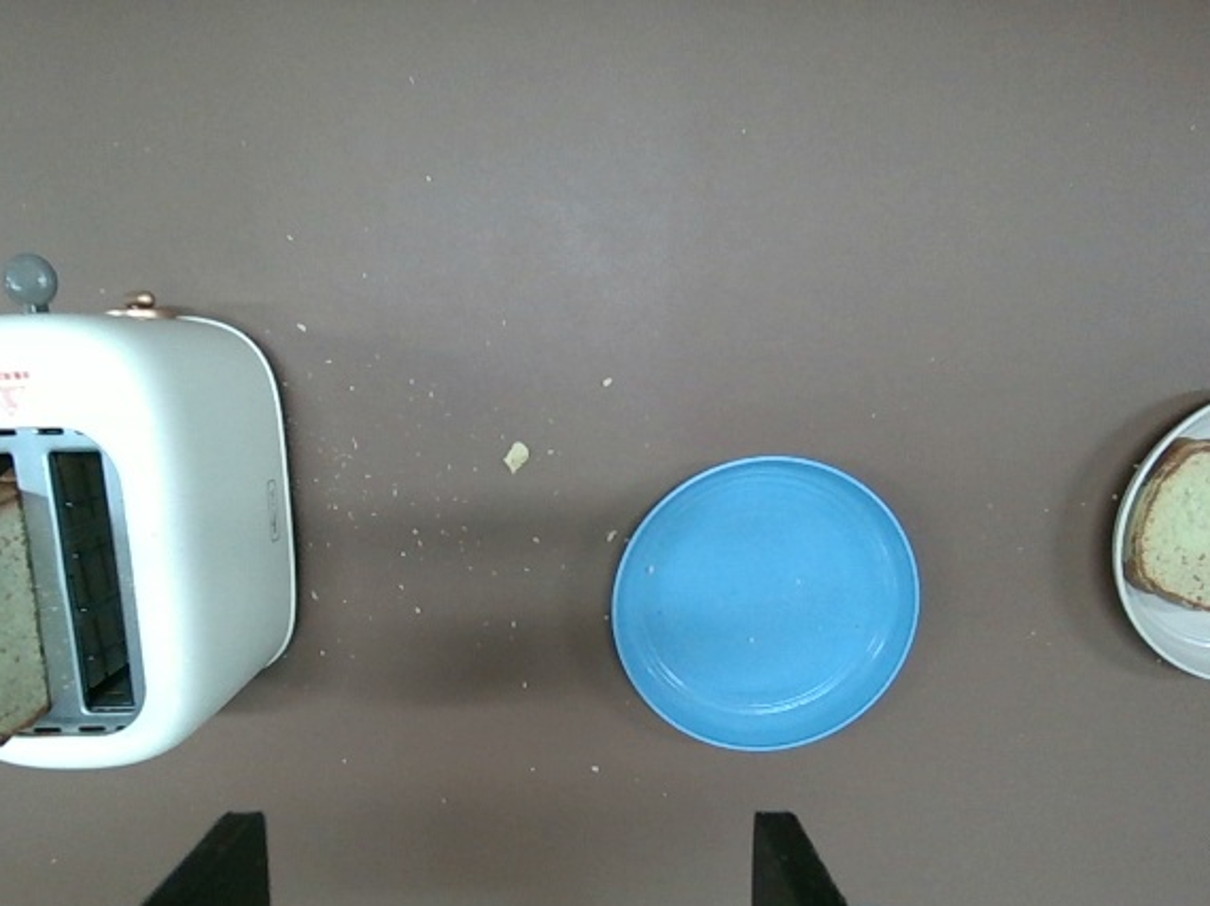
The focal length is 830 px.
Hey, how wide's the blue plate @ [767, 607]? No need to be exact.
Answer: 8 inches
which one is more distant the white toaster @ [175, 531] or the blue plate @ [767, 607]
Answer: the blue plate
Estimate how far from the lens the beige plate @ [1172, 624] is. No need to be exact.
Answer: 21 inches
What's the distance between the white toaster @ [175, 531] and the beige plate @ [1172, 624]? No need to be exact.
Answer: 24 inches
